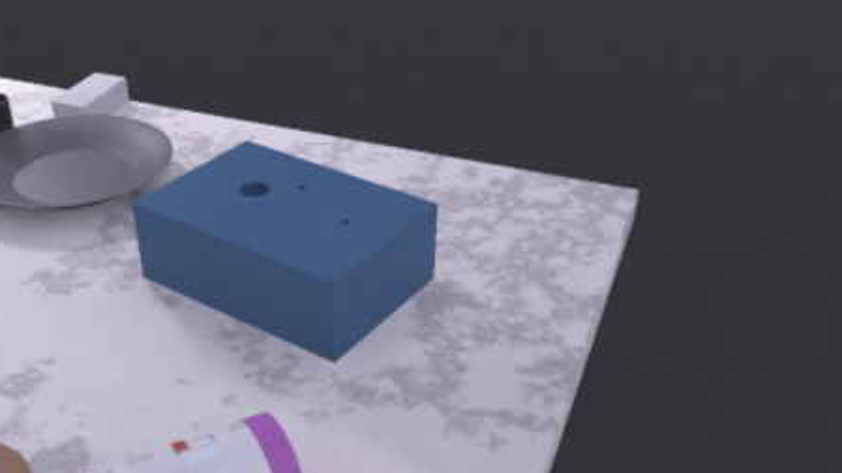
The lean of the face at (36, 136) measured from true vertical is 62 degrees.
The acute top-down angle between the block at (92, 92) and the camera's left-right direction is 73 degrees.
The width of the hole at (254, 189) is 22 millimetres.
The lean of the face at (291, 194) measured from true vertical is 89 degrees.
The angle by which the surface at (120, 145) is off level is 24 degrees.
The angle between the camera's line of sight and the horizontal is 31 degrees.
